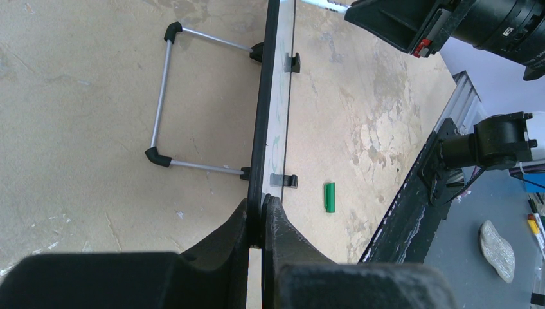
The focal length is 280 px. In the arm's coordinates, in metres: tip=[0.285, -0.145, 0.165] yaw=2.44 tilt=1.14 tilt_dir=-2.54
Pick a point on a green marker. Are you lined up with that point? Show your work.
Green marker: pixel (330, 187)
Going straight down, the gripper lands at: (191, 213)
Offset right in the image ≈ 0.188 m
Offset up in the image ≈ 0.040 m
Image right, in the arm's axes = (cos(yaw), sin(yaw)) = (cos(2.44), sin(2.44)) = (-0.764, 0.645)
Image up, in the arm's axes = (-sin(yaw), cos(yaw)) = (-0.645, -0.764)
Move = offset right · image right + offset up · image up = 0.188 · (-0.764, 0.645) + 0.040 · (-0.645, -0.764) = (-0.169, 0.091) m
New position = tip + move = (0.285, -0.145) + (-0.169, 0.091) = (0.116, -0.054) m
Length of the move = √((-0.169)² + 0.091²) = 0.192 m
Lined up (within 0.02 m)? 0.192 ≥ 0.02, so no
